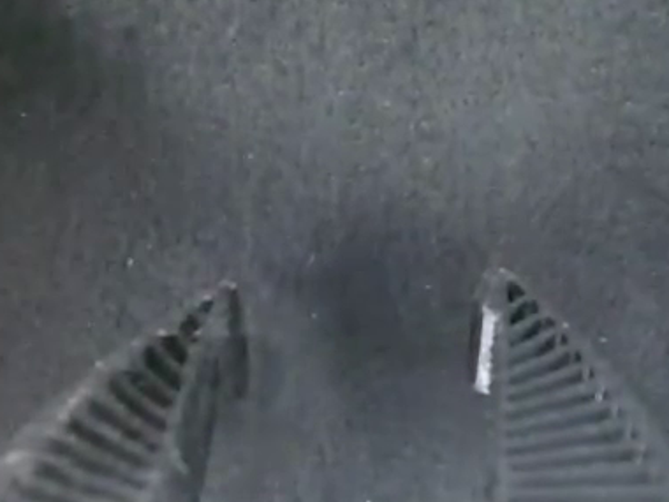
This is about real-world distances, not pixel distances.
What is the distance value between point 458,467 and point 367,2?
96mm

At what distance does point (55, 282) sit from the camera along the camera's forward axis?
163 millimetres

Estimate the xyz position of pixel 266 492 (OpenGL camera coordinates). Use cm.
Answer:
(-1.4, -4.9, -16.5)

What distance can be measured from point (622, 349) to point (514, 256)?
0.092 ft

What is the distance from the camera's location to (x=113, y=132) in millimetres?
162

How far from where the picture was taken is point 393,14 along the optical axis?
161 mm

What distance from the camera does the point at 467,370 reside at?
0.534ft

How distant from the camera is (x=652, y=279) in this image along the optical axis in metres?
0.164

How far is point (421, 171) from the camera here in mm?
163

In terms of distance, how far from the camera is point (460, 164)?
0.163 metres

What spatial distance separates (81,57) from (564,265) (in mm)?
107

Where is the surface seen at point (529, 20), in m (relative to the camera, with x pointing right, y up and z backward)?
(0.039, 0.047, -0.161)

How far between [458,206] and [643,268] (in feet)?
0.127

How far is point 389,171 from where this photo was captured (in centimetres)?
16.3

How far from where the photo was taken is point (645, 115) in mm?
162

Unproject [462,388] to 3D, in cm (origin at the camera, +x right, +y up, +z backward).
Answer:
(2.6, -2.8, -16.5)

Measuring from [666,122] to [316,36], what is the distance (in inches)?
2.85

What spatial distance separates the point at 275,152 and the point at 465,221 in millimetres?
41
